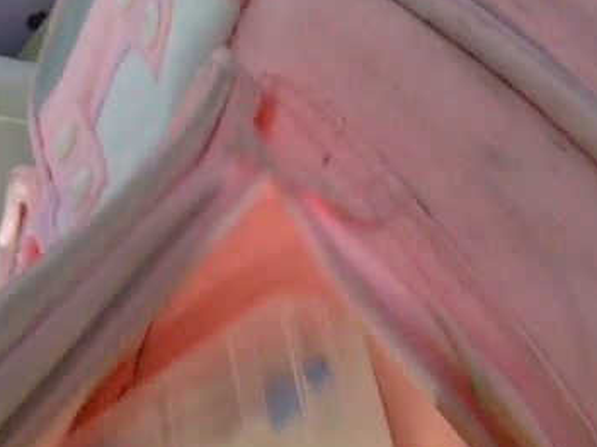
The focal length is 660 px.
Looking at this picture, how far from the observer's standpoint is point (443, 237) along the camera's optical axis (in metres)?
0.114

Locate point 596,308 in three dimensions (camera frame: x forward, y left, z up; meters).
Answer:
(0.105, -0.047, -0.014)

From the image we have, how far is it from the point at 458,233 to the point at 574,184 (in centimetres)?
2.2

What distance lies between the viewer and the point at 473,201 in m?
0.116

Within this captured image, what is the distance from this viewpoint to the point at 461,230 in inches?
4.48

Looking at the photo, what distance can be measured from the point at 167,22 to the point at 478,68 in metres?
0.100

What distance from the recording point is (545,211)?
113mm

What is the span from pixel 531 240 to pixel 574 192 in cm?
1.1

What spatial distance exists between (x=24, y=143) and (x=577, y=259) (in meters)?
0.400

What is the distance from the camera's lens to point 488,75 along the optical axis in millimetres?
124

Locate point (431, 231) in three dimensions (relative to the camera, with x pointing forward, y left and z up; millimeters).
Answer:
(114, -23, -1)

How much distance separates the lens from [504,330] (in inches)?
4.16

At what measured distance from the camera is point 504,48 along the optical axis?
122 mm

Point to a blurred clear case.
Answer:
(278,413)

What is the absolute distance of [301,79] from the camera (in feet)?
0.457
